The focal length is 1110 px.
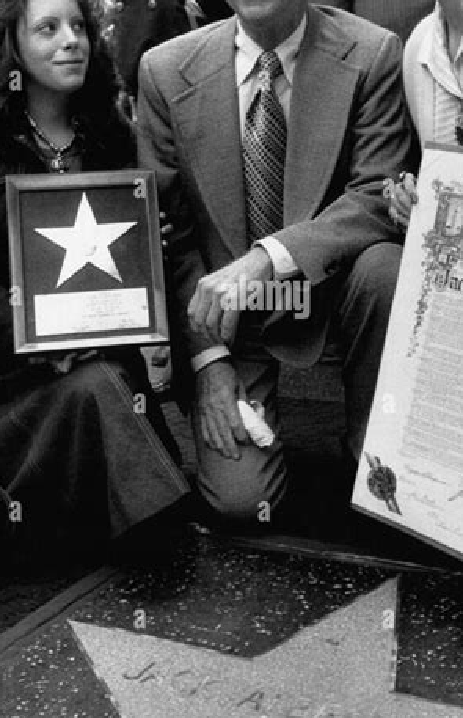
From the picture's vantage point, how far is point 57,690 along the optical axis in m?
2.03

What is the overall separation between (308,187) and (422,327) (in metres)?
0.50

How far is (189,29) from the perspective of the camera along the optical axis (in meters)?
3.43

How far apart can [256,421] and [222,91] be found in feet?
2.63

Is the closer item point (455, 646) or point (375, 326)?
point (455, 646)

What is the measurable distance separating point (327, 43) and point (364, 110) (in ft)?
0.66

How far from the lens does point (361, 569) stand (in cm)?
240

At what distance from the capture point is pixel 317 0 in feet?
10.8

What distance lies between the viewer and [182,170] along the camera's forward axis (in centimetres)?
276

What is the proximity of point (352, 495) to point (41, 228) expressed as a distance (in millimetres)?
949

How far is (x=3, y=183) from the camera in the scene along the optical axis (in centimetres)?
264

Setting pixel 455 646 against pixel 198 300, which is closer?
pixel 455 646

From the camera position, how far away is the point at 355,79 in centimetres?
261

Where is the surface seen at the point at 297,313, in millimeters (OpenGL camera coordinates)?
(156, 108, -2622)

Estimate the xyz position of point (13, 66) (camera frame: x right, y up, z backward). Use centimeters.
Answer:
(-53, 70, -268)

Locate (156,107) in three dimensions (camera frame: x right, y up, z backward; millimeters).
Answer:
(-188, 627, -2764)

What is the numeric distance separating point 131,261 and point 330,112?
594mm

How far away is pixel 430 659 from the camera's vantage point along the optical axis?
6.75ft

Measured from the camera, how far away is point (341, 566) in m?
2.42

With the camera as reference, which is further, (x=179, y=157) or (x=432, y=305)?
(x=179, y=157)

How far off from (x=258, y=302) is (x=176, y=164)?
0.46 meters
